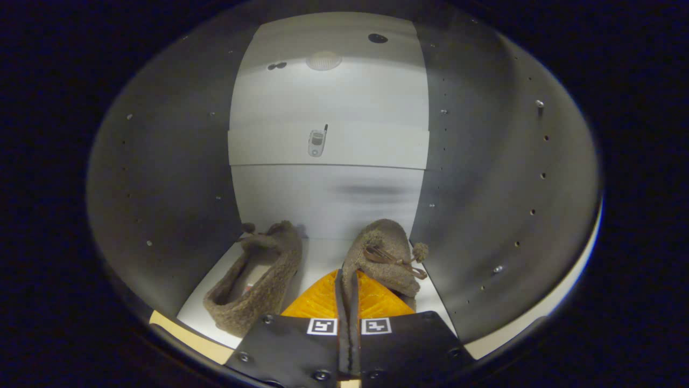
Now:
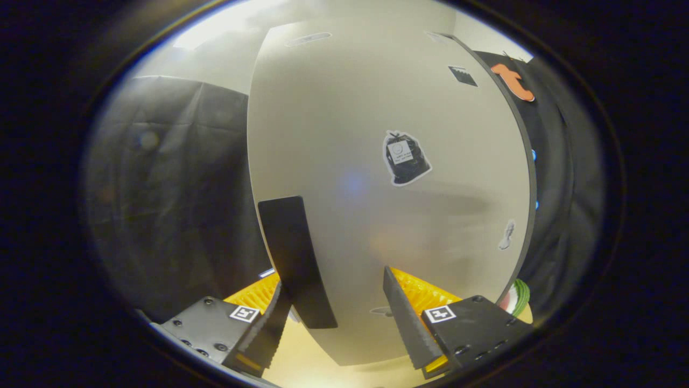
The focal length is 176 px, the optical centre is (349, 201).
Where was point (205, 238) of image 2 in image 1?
out of view
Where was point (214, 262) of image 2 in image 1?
out of view
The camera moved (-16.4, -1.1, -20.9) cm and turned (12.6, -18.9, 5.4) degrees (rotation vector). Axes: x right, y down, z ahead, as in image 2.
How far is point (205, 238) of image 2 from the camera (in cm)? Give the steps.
Match in image 1: out of view, so can't triangulate
Depth by eye ≈ 53.7 cm
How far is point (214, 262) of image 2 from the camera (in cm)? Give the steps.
Match in image 1: out of view, so can't triangulate
Depth by eye ≈ 54.8 cm
